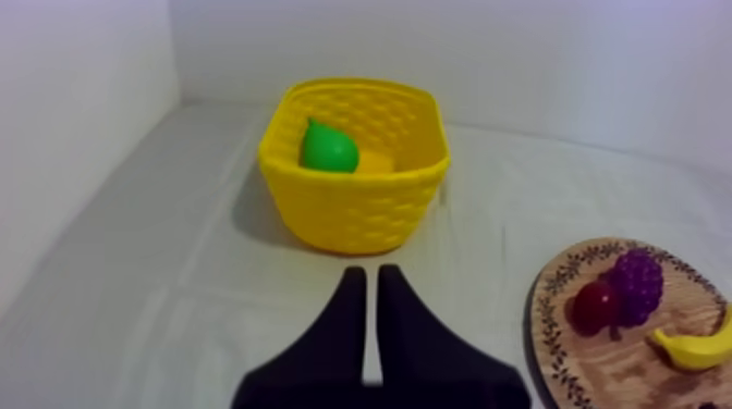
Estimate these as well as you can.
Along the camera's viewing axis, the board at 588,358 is 0.36 m out.
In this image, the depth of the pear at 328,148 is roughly 0.52 m.
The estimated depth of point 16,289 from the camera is 0.36 m.
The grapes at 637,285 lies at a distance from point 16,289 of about 0.70 m.
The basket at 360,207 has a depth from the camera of 0.40 m.
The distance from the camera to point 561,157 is 0.67 m.
